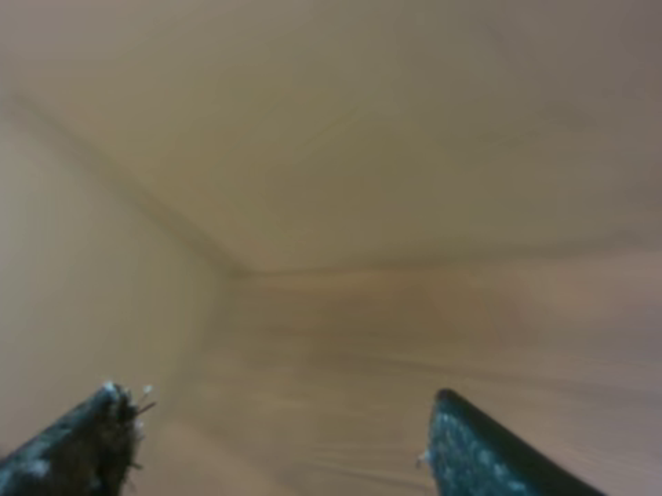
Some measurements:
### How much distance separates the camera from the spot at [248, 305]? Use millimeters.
Its depth is about 988 mm.

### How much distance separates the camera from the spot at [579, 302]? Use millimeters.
Its depth is about 492 mm.

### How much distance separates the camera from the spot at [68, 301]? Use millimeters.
Its depth is about 921 mm.

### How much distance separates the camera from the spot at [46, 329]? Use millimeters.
Its depth is about 889 mm.

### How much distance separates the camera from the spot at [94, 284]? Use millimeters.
Its depth is about 957 mm.

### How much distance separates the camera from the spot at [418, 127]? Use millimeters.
Its depth is about 466 mm.

